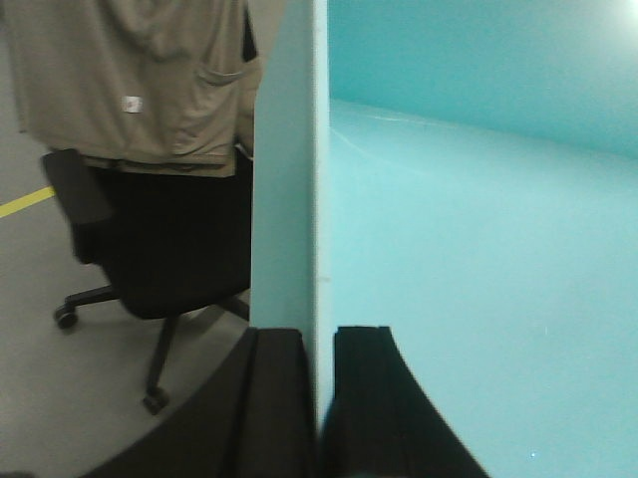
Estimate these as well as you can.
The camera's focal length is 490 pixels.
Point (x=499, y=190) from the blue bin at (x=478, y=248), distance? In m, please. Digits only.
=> 0.04
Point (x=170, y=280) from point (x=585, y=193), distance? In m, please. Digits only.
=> 0.93
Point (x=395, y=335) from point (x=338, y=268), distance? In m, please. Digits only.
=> 0.04
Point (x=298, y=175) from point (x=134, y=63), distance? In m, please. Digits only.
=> 0.94
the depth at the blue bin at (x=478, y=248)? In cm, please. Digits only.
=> 25
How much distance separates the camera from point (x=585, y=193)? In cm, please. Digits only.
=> 27
